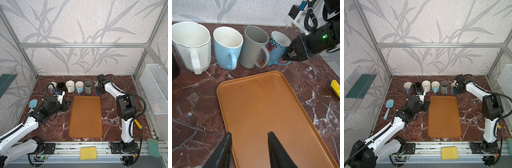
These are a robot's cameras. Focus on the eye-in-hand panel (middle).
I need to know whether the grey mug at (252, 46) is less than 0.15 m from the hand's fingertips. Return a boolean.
False
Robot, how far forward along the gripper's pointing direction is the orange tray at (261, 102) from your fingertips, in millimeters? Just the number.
192
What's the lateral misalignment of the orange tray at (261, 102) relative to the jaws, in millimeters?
right 41
